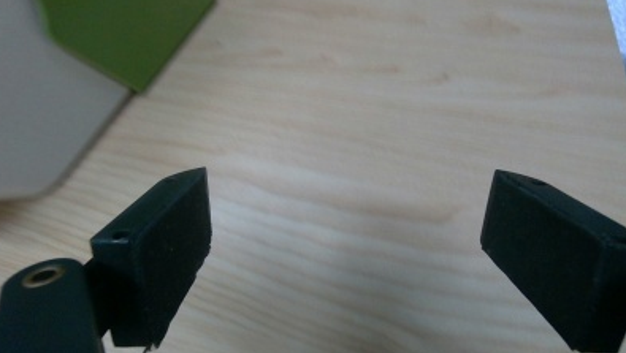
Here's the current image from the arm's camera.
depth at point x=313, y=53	0.248 meters
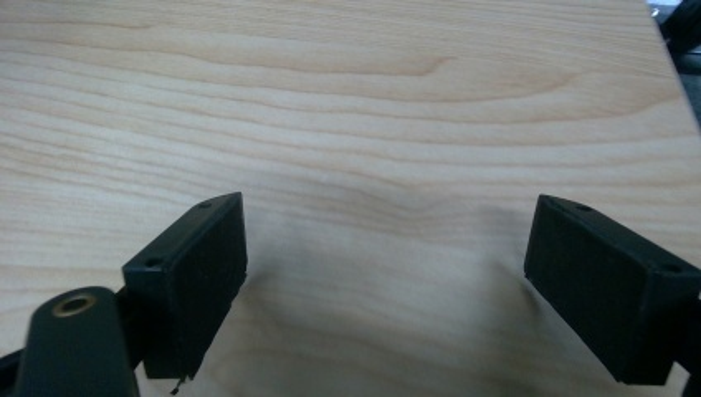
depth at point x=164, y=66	0.150 meters
